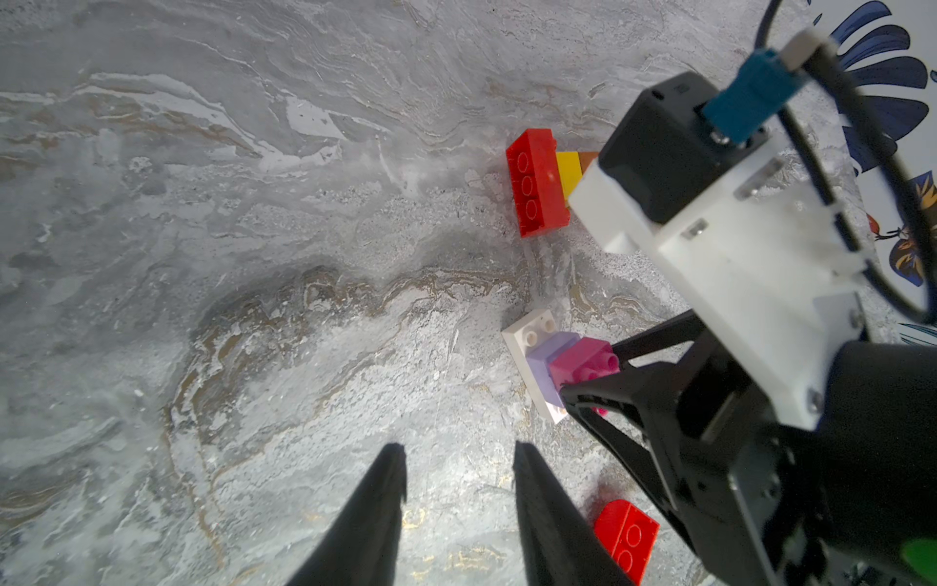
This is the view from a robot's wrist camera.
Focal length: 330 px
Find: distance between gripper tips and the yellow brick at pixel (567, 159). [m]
That's about 0.195 m.
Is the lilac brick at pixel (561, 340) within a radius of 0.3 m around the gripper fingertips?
Yes.
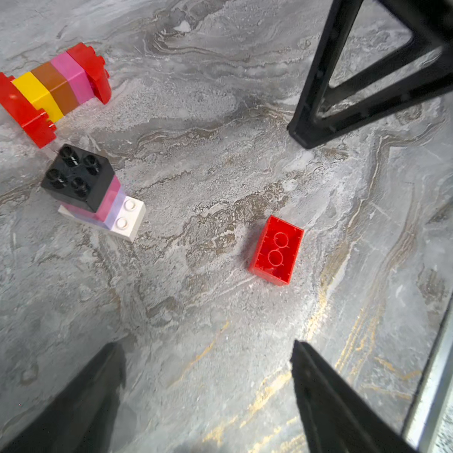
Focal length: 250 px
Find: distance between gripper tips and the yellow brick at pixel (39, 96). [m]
That's about 0.252 m.
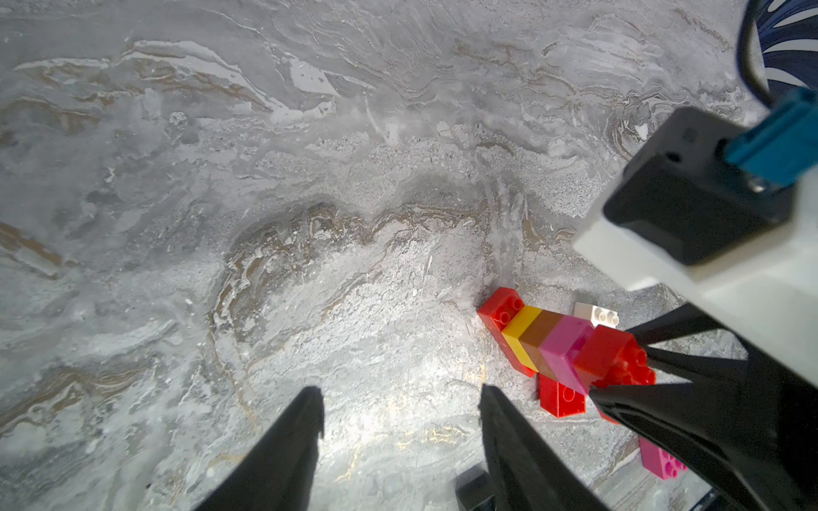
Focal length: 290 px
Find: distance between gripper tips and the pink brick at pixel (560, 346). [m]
That's about 0.140 m.
